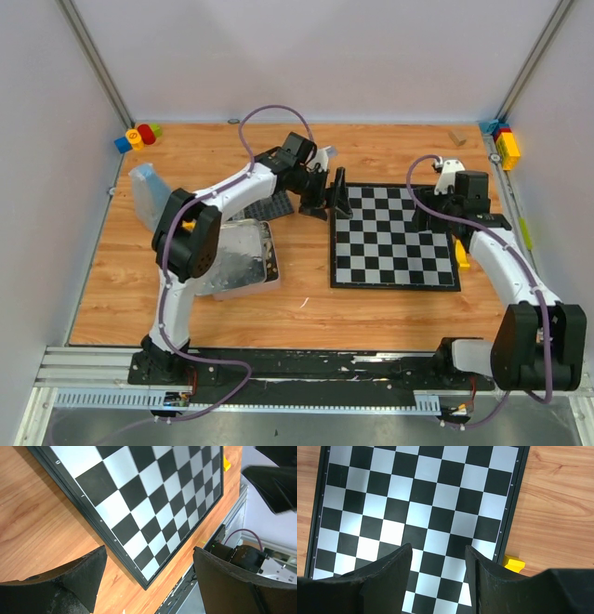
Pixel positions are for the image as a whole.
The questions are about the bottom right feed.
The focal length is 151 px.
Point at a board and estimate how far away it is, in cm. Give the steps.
Location: (412, 516)
Opposite edges: (313, 510), (508, 535)
Size in pixels = √((508 − 313)² + (535 − 510)²) = 197 px
True size ≈ 31.7 cm
Depth = focal length × true size / size in pixels = 151 × 31.7 / 197 = 24.3 cm
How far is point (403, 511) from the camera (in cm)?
23.5
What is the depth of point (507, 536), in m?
0.230
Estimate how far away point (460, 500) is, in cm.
22.8
